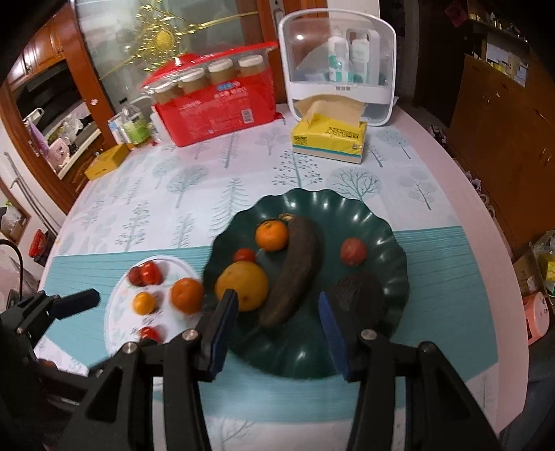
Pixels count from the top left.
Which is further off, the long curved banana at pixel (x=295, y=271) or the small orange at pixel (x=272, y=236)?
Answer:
Of the long curved banana at pixel (x=295, y=271) and the small orange at pixel (x=272, y=236), the one farther from the camera is the small orange.
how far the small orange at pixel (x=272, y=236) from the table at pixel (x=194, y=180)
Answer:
Measured point to point, the small orange at pixel (x=272, y=236) and the table at pixel (x=194, y=180) are 241 millimetres apart.
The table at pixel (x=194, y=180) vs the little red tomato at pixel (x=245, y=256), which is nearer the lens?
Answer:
From the camera's viewpoint, the closer of the table at pixel (x=194, y=180) and the little red tomato at pixel (x=245, y=256) is the little red tomato.
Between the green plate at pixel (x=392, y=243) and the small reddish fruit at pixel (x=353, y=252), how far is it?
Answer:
The segment joining the small reddish fruit at pixel (x=353, y=252) and the green plate at pixel (x=392, y=243) has a length of 55 millimetres.
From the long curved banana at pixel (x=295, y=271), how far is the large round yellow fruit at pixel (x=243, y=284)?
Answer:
Measured point to point, the long curved banana at pixel (x=295, y=271) and the large round yellow fruit at pixel (x=243, y=284) are 54 millimetres apart.
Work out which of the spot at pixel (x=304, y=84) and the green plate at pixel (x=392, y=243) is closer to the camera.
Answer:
Comparing the spot at pixel (x=304, y=84) and the green plate at pixel (x=392, y=243), the smaller distance from the camera belongs to the green plate at pixel (x=392, y=243).
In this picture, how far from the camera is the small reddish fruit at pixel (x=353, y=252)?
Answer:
The camera's distance to the small reddish fruit at pixel (x=353, y=252) comes out to 226 millimetres.
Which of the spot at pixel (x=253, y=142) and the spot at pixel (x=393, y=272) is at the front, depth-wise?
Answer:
In the comparison between the spot at pixel (x=253, y=142) and the spot at pixel (x=393, y=272), the closer to the camera is the spot at pixel (x=393, y=272).
